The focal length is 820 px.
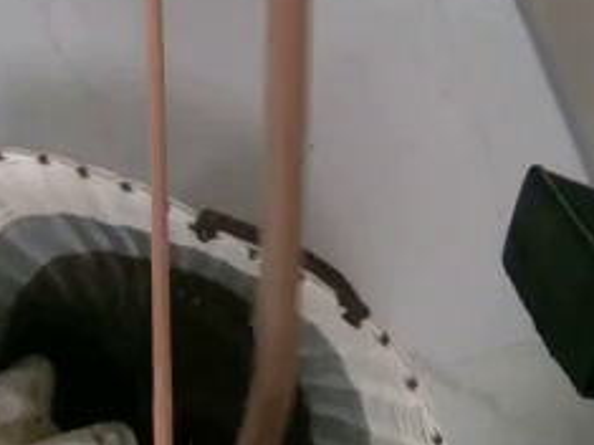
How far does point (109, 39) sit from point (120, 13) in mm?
40

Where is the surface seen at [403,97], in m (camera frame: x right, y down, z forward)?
(0.141, -0.176, 1.187)

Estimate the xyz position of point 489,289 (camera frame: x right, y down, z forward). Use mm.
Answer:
(250, 90, 1167)

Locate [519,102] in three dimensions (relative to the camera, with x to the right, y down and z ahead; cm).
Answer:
(30.6, -17.1, 123.2)

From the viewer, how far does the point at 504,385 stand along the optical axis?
1.153 metres

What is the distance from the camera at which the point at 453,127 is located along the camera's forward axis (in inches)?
47.18

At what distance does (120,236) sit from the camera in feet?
2.607

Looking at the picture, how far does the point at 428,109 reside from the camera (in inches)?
46.98

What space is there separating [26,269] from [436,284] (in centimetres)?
56.6

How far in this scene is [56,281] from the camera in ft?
2.921

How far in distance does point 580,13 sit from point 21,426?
91.3 cm

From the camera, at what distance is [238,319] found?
928mm

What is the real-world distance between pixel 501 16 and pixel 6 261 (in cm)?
82.2

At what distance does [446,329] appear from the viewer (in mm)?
1144

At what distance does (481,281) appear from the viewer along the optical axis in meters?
1.168

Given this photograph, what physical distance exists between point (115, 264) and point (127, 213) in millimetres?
237

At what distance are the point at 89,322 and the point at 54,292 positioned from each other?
6.9 centimetres

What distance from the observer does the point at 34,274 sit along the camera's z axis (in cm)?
85.8
